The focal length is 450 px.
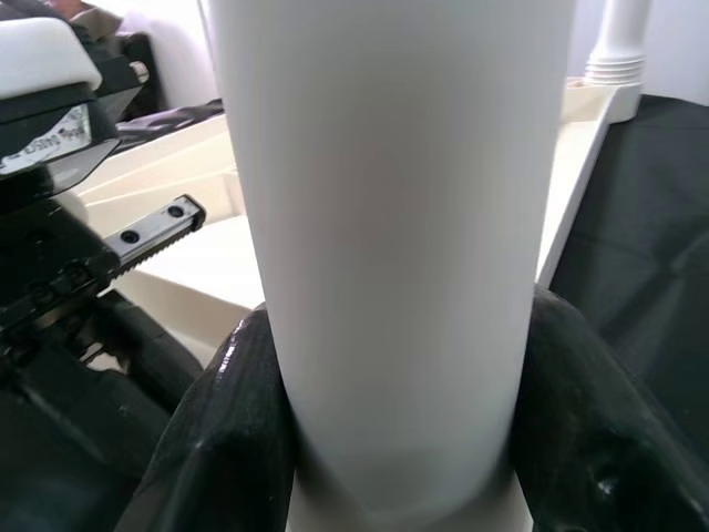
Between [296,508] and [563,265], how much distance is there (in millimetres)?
205

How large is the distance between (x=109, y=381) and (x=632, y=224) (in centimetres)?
27.4

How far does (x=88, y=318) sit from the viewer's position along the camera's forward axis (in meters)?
0.136

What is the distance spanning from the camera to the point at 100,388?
0.114 m

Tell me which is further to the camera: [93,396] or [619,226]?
[619,226]

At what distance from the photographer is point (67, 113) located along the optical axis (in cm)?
9.4

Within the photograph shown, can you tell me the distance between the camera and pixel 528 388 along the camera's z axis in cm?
6.2

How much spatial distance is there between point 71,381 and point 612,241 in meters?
0.258

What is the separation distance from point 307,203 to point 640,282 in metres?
0.217

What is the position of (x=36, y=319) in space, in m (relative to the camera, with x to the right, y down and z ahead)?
(-0.081, 0.016, 0.114)

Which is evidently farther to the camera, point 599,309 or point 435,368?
point 599,309

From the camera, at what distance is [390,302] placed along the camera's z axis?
0.052 meters

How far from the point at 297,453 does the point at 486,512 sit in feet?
0.097

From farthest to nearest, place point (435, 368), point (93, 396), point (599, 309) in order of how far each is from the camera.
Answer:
point (599, 309)
point (93, 396)
point (435, 368)

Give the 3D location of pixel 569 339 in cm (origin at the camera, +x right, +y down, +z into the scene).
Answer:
(3.0, 1.1, 6.2)

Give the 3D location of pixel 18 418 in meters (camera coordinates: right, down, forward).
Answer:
(-0.082, 0.040, 0.111)

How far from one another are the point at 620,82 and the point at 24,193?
0.468 meters

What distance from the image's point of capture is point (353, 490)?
2.47 inches

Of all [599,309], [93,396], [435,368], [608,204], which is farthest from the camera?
[608,204]

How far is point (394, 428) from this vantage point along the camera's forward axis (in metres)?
0.057

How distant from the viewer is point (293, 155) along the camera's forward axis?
5.1 centimetres

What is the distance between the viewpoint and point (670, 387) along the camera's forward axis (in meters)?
0.156

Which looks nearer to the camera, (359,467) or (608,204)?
(359,467)
